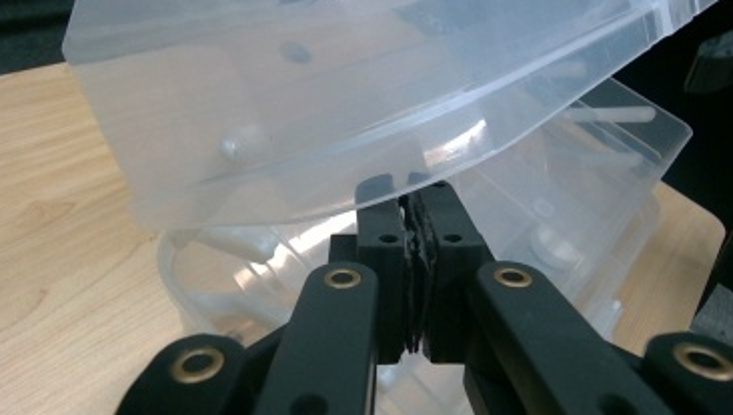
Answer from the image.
(1) Quick one: the spot at column 31, row 3 or the spot at column 393, row 293, which is farther out from the camera?
Solution: The spot at column 31, row 3
(2) Let me know the depth of the spot at column 237, row 247. No need to be exact.
Solution: 12 in
(3) How far does the camera sit from the spot at column 123, row 265? No need to be exact.
Solution: 12 in
(4) What distance is there between the spot at column 393, row 347 and the spot at column 709, row 235? No need to be exact.
Solution: 22 in
(5) From the camera, how far is the spot at column 467, row 307? No need to be exact.
Solution: 3 in
